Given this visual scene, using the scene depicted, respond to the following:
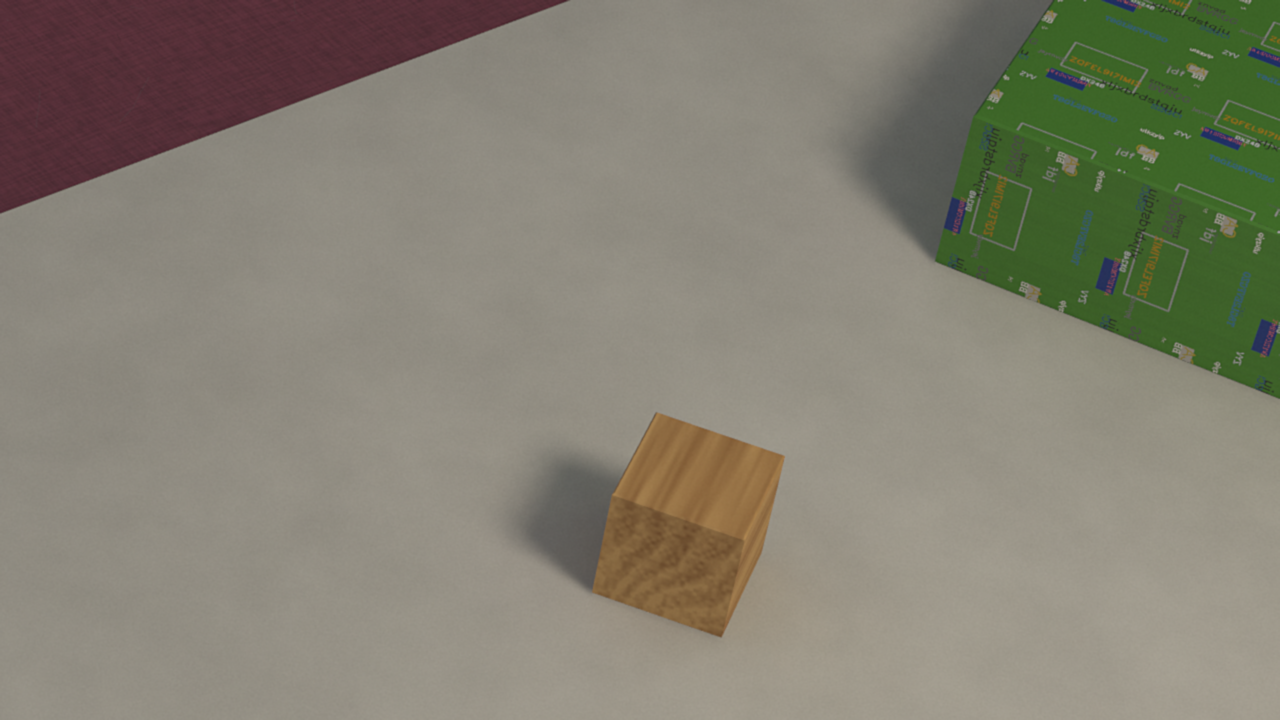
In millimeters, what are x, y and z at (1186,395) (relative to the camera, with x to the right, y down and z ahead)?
(170, 11, 1152)

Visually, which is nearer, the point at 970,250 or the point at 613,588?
the point at 613,588

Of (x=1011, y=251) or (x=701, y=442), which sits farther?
(x=1011, y=251)

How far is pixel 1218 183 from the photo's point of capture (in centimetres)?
113.8

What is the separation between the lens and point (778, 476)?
104.3cm

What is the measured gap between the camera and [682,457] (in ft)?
3.39

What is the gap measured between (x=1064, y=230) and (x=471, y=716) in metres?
0.27

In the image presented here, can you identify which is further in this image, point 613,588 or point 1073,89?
point 1073,89

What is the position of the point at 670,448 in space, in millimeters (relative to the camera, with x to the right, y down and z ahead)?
(9, 25, 1037)

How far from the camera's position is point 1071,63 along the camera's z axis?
46.26 inches

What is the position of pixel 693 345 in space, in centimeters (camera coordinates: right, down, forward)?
(1.6, -0.4, 113.4)

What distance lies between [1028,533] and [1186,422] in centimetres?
8.1

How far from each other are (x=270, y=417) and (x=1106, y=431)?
0.26 m

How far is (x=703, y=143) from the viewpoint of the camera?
3.980 feet

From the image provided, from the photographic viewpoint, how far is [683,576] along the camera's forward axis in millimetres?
1028

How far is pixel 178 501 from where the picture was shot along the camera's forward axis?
1046mm

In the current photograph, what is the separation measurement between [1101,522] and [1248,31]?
196 millimetres

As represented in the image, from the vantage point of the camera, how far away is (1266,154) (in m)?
1.15

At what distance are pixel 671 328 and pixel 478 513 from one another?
10.9cm

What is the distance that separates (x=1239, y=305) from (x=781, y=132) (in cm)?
17.0

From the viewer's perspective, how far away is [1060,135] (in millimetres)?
1144
